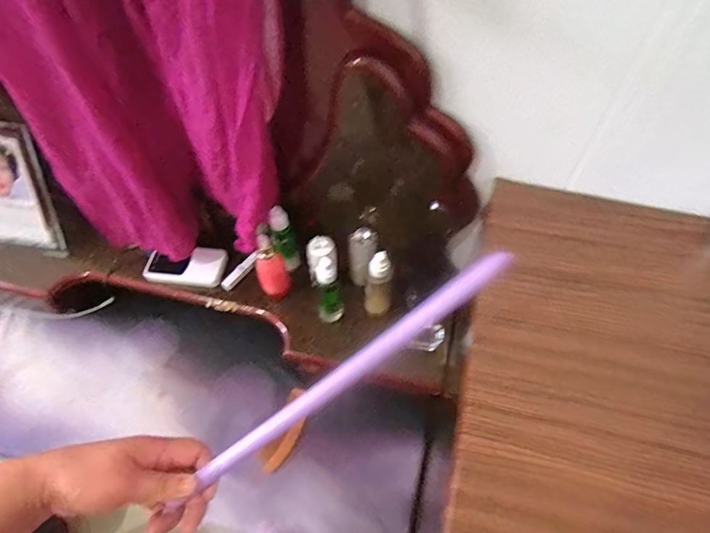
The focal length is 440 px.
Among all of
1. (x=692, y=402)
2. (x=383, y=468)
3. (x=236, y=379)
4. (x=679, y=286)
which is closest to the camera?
(x=692, y=402)

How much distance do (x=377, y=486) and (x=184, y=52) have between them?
707 millimetres

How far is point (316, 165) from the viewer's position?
2.405 ft

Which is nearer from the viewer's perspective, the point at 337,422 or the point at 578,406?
the point at 578,406

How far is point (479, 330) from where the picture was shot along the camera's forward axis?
18.97 inches

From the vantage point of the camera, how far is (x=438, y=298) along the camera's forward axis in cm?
35.6

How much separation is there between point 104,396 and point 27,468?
527mm

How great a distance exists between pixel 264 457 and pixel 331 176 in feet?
1.63

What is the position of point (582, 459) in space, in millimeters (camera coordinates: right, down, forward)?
(210, 178, 405)

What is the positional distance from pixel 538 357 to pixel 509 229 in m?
0.17

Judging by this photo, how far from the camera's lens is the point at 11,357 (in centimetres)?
87.2

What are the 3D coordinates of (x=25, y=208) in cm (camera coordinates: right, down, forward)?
(-62.8, -11.1, 83.8)

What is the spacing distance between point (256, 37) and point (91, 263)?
0.67m

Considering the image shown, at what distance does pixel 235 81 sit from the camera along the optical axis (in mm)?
486

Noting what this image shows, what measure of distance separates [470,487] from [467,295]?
0.18 m

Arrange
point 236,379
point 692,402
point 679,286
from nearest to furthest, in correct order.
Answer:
point 692,402
point 679,286
point 236,379

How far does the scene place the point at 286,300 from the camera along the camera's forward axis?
2.616ft

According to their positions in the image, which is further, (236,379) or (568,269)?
(236,379)

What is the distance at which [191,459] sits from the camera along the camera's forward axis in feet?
1.27

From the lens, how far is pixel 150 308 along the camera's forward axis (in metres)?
0.90

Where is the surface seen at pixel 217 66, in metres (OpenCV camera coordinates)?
(-0.153, -0.223, 0.489)

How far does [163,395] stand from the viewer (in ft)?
2.72

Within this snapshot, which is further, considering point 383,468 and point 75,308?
point 75,308
